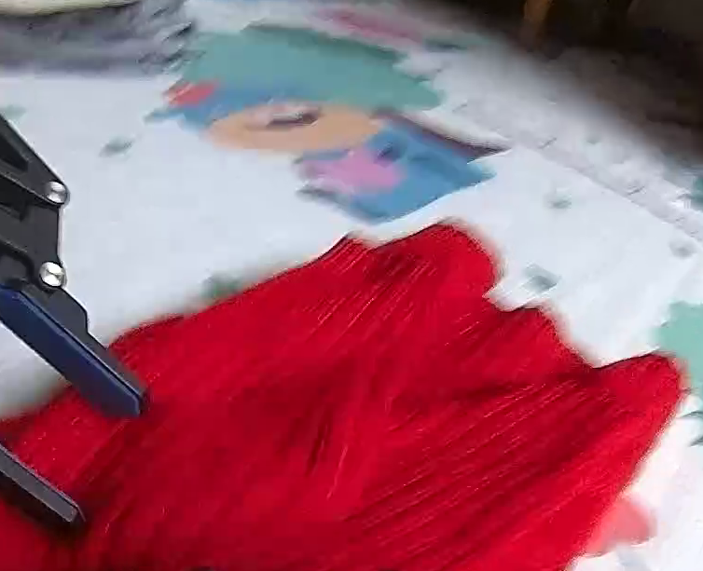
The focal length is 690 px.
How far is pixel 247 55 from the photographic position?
0.729m

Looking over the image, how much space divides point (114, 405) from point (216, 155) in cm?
32.0

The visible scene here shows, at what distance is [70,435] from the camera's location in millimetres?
196

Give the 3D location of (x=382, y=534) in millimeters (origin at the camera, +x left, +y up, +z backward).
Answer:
(-10, -73, -198)

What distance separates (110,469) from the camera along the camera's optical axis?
191mm

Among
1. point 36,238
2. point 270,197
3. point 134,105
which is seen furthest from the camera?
point 134,105

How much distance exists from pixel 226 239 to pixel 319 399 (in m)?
0.176

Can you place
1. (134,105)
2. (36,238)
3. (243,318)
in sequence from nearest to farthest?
(36,238)
(243,318)
(134,105)

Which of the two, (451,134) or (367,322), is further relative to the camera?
(451,134)

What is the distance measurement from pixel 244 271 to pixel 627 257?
29.2cm

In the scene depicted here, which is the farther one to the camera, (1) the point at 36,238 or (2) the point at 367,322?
(2) the point at 367,322

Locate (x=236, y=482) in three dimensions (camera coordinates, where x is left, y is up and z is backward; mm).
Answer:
(34, -57, -196)

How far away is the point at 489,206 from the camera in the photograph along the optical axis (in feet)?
1.653

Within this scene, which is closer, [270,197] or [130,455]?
[130,455]

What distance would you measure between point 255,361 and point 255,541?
7.5 cm

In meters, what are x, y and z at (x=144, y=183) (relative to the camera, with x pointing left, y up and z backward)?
(0.130, 0.069, -0.429)

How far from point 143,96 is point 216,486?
456 millimetres

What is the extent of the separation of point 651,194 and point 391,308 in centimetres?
46.0

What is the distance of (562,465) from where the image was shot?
0.771 ft

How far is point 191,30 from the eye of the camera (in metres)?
0.641

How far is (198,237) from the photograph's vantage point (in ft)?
1.259

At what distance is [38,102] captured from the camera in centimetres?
52.9

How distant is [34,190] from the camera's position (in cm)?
17.3
